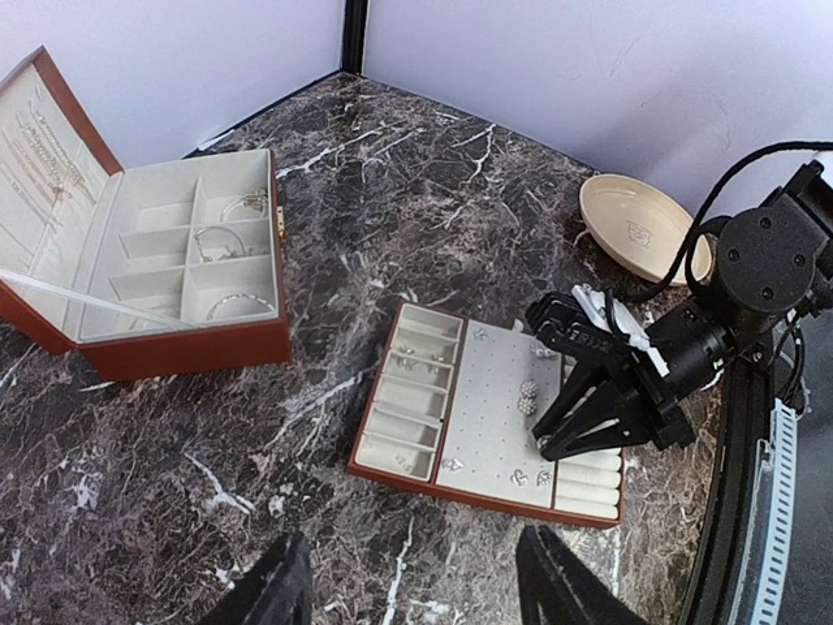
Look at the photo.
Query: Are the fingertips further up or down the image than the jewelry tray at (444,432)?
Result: The fingertips are further down in the image.
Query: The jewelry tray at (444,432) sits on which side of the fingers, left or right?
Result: Relative to my fingers, the jewelry tray at (444,432) is on my right.
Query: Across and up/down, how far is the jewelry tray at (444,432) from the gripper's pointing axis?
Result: In gripper coordinates, pointing the fingers straight at the jewelry tray at (444,432) calls for a shift of 2.5 centimetres to the right and 12.2 centimetres down.
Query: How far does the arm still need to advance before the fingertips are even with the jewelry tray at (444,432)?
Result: The remaining forward travel before the fingers are even with the jewelry tray at (444,432) is 19.5 centimetres.
